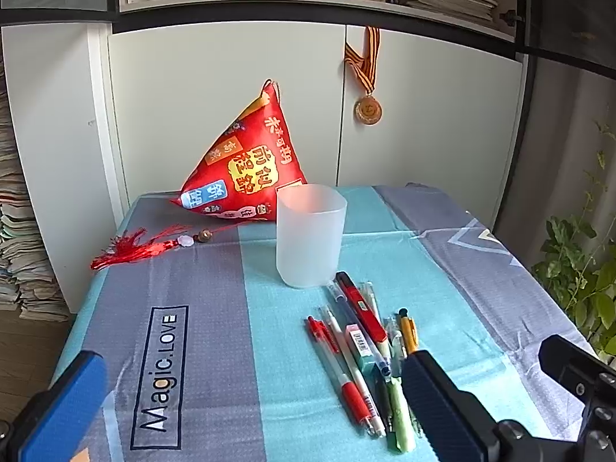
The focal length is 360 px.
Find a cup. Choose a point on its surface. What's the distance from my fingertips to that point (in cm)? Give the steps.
Where the fingertips would meet: pixel (259, 345), depth ≈ 13.1 cm
Cup: pixel (323, 228), depth ≈ 34.5 cm
Forward = object depth − fingertip depth = 34.5 − 13.1 = 21.4 cm
Right of the fingertips ≈ 6.3 cm
Down from the fingertips ≈ -5.8 cm
Distance = √(forward² + right² + down²) = √(21.4² + 6.3² + (-5.8)²) = 23.0 cm
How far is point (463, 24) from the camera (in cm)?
62.4
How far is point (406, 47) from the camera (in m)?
0.655
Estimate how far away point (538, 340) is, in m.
0.294
